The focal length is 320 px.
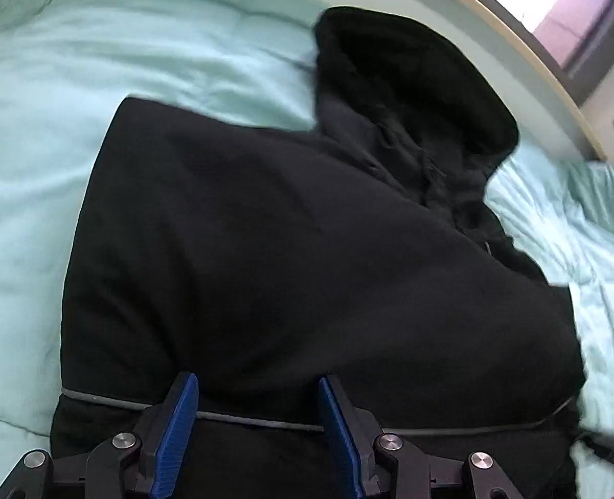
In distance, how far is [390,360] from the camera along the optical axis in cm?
11.8

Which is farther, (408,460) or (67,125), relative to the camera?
(67,125)

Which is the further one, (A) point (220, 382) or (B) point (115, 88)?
(B) point (115, 88)

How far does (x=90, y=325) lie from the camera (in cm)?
9.4

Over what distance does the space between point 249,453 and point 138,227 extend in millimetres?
97

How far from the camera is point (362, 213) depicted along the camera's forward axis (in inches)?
5.62

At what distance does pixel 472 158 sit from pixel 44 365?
42.6cm

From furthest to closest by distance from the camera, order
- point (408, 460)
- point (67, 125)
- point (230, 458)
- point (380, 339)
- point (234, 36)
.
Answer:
1. point (234, 36)
2. point (67, 125)
3. point (380, 339)
4. point (230, 458)
5. point (408, 460)

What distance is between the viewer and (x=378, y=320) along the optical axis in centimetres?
12.4

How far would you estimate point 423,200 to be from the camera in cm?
24.4

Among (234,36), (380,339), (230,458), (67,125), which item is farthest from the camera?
(234,36)

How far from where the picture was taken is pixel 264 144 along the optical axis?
147 millimetres

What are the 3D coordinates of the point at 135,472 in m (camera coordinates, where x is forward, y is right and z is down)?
(0.050, -0.038, 0.050)

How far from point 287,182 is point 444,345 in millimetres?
100

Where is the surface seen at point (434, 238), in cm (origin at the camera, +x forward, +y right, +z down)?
(15.0, 6.4, -0.7)

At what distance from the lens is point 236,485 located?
0.284 ft

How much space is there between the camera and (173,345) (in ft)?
0.341

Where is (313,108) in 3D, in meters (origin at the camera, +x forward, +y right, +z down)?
(0.262, 0.009, -0.126)

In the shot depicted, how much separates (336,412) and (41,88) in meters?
0.366

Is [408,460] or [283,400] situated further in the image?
[283,400]

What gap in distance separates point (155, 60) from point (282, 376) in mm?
317

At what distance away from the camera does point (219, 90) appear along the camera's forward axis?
9.69 inches

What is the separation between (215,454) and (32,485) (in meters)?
0.070
